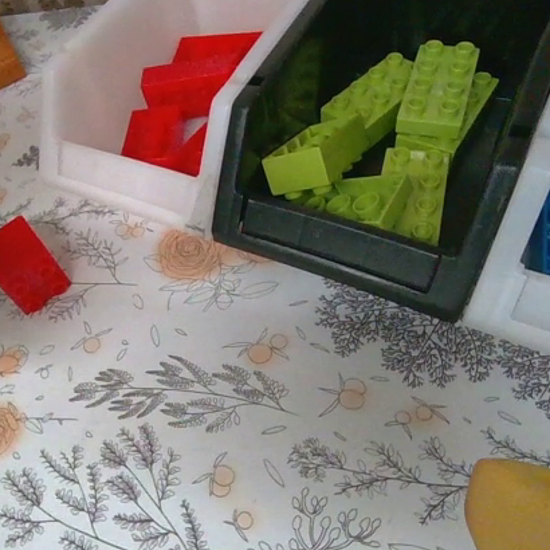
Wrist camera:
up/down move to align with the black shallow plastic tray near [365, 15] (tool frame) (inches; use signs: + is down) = -3.5
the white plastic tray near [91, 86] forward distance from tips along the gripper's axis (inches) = 10.5
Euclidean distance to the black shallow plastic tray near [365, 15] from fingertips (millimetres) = 300
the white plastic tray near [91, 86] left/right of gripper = left
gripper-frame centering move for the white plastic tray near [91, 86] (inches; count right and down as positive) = -2.5, -2.0
